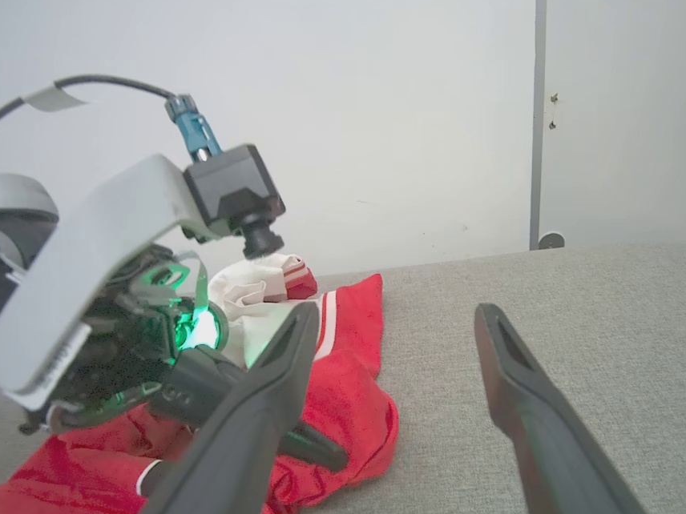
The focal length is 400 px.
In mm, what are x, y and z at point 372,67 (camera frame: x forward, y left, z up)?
(544, -41, 257)

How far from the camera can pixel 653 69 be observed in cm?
52.8

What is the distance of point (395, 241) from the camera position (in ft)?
2.096

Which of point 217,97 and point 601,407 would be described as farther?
point 217,97

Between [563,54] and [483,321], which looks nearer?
[483,321]

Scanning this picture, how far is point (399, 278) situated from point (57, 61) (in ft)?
1.790

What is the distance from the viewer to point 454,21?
1.680 feet

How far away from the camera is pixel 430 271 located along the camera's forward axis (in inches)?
16.26

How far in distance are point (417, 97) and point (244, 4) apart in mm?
250

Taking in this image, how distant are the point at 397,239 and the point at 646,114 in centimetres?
42.8

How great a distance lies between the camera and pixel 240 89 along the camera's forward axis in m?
0.571

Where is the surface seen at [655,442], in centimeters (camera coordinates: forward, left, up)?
(18.8, -16.9, -10.1)

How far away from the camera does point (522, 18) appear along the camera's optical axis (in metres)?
0.505

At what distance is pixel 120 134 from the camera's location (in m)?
0.607

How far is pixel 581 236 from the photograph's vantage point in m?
0.647

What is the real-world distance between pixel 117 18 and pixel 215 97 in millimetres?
146

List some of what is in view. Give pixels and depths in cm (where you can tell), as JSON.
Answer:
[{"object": "garment", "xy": [353, 389]}, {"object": "white wall", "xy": [361, 78], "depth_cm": 55.0}]

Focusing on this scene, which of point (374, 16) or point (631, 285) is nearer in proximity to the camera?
point (631, 285)
